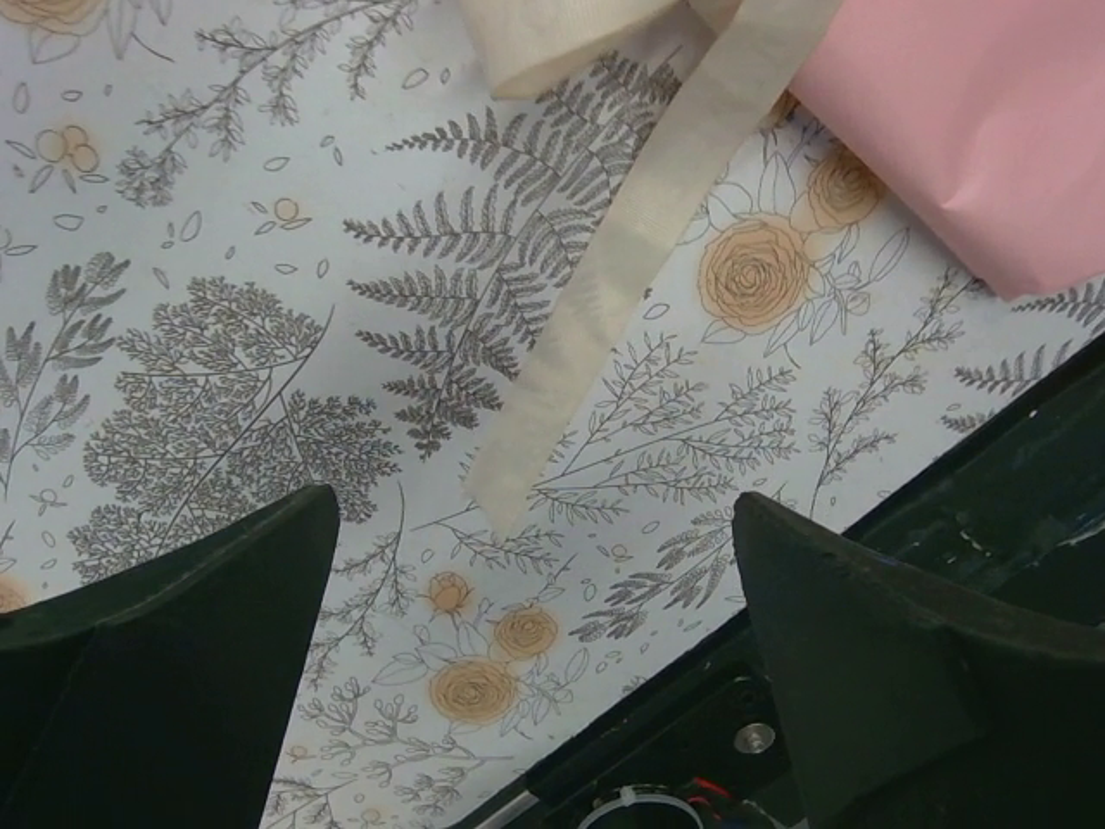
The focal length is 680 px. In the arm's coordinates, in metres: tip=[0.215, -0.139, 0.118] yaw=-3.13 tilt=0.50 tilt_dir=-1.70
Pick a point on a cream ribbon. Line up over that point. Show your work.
Cream ribbon: at (530, 42)
Where the gripper would land: (515, 364)
Error right in the picture ≈ 0.001 m
Error up in the picture ≈ 0.094 m
Picture right, in the arm's axes = (cos(yaw), sin(yaw)) = (cos(-3.13), sin(-3.13)) = (-1.000, -0.012)
Picture up, in the arm's axes = (-sin(yaw), cos(yaw)) = (0.012, -1.000)
Move = error right × picture right + error up × picture up = 0.001 × (-1.000, -0.012) + 0.094 × (0.012, -1.000) = (0.000, -0.094) m
New position = tip + move = (0.215, -0.139) + (0.000, -0.094) = (0.215, -0.233) m
Distance to move = √(0.000² + (-0.094)²) = 0.094 m
Lined up to begin with (within 0.02 m)? 0.094 ≥ 0.02, so no
